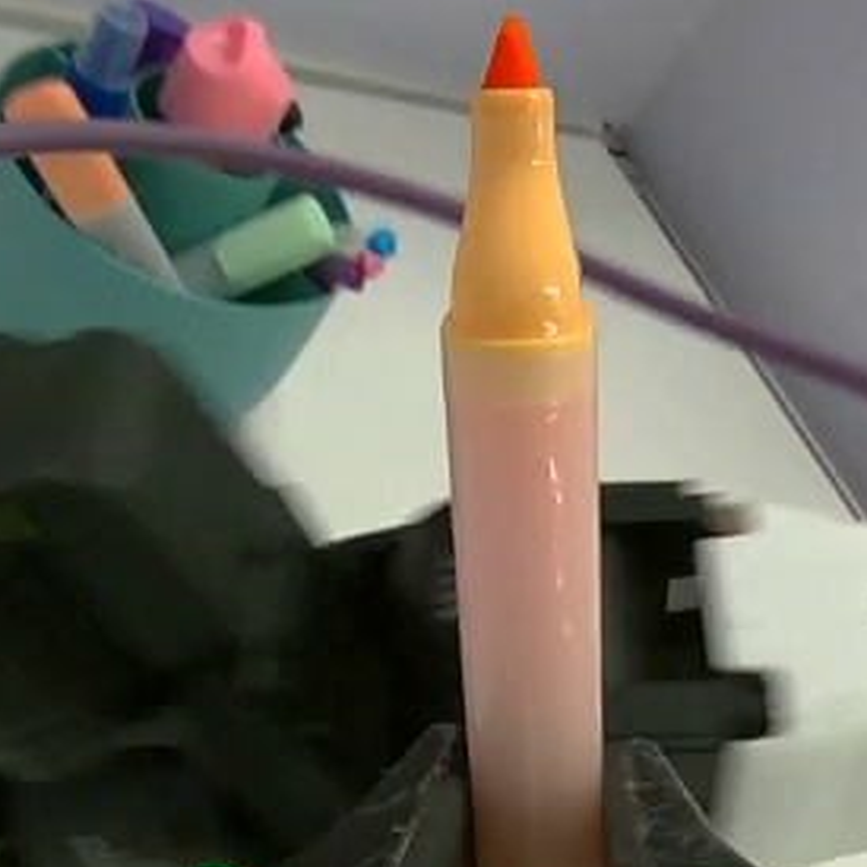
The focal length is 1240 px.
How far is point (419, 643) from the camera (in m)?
0.229
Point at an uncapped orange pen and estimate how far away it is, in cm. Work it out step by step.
Position in the image: (523, 542)
Edges: (453, 523), (599, 520)
Size in pixels = √((599 - 453)² + (523 - 520)²) = 146 px
True size ≈ 1.4 cm
Distance from the camera = focal length × true size / size in pixels = 1240 × 1.4 / 146 = 11.9 cm
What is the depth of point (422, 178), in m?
0.768
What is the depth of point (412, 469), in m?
0.614
